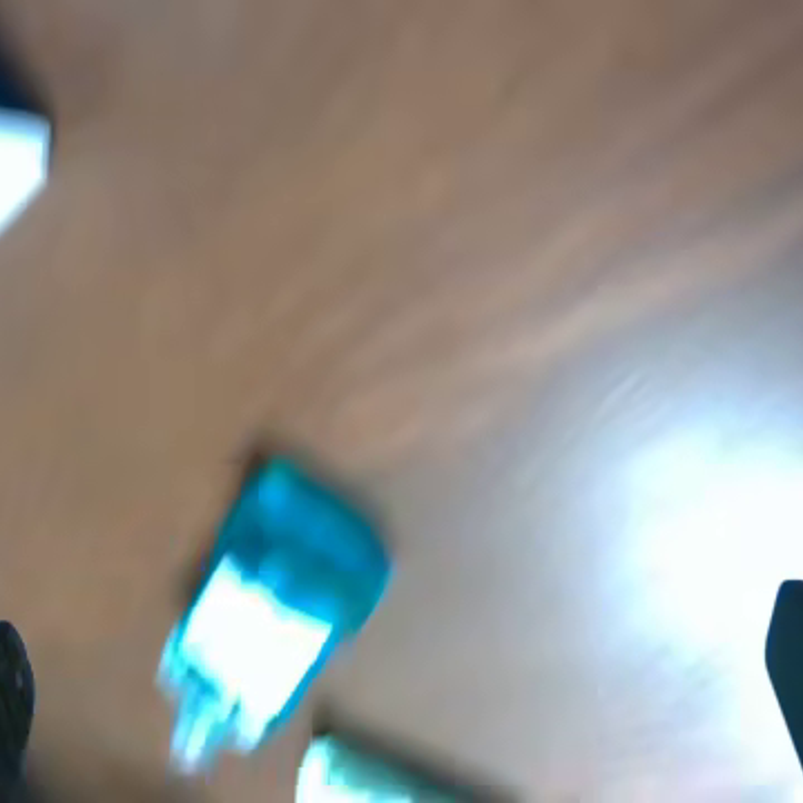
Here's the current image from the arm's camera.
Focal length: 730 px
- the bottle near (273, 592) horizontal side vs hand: Left
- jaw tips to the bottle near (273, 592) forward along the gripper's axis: 17.5 cm
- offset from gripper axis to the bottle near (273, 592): Left by 4.5 cm, down by 13.2 cm
